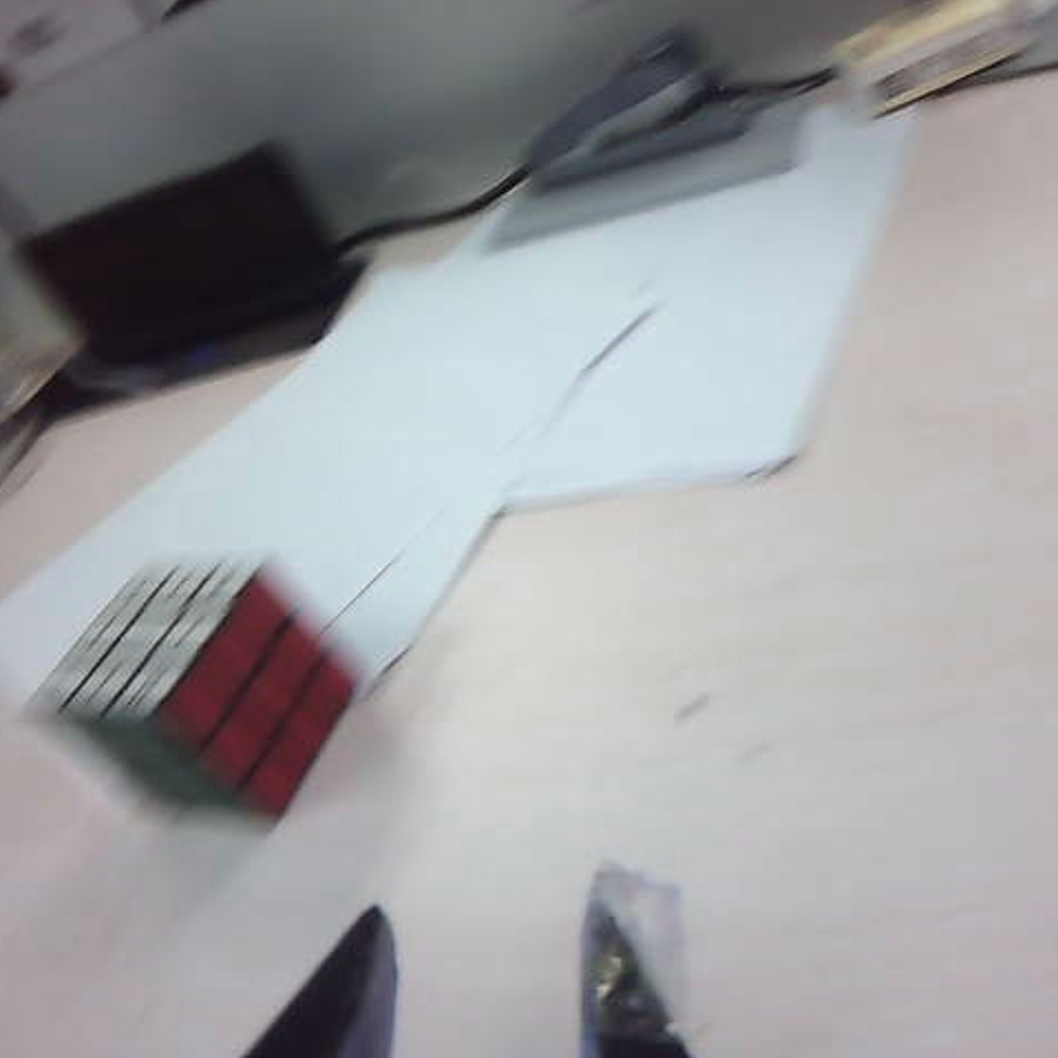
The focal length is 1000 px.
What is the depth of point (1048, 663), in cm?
23.9
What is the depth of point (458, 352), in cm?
49.4
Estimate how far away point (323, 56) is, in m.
0.61
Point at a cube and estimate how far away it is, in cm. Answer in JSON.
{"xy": [202, 683], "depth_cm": 28.0}
